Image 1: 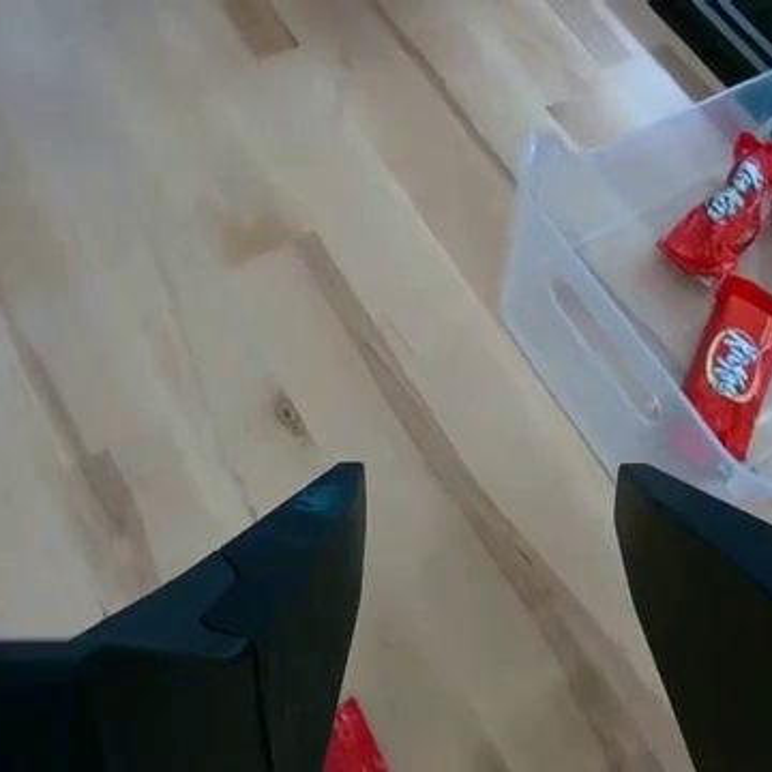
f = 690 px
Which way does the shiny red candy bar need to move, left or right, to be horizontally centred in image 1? Left
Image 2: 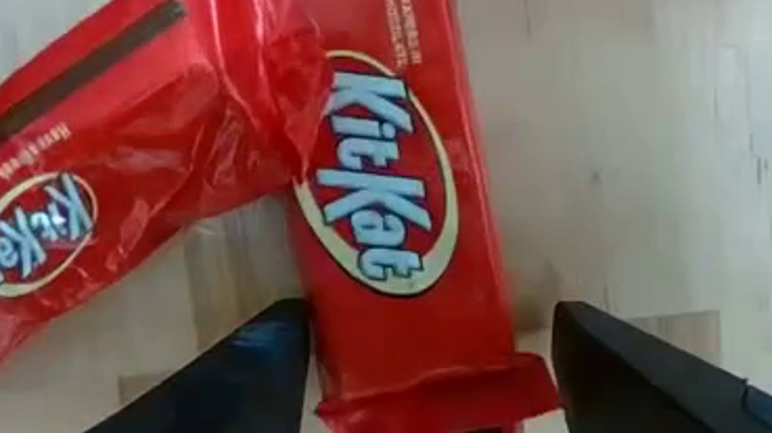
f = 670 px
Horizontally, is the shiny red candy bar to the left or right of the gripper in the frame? Left
